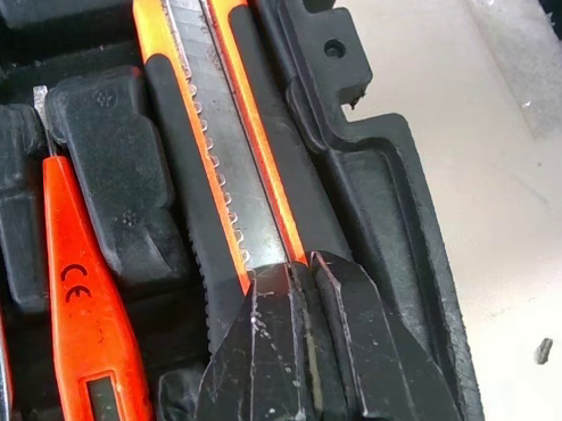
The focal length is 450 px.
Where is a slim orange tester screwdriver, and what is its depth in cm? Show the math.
Position in the image: (90, 366)
Edge pixels: (53, 352), (133, 336)
Size in the image = √((133 - 53)² + (352 - 336)²) = 82 px
Actual size ≈ 1.6 cm
Depth = focal length · actual size / size in the image = 450 · 1.6 / 82 = 8.8 cm
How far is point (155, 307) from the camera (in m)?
0.105
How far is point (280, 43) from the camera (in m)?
0.102
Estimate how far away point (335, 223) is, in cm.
10.0
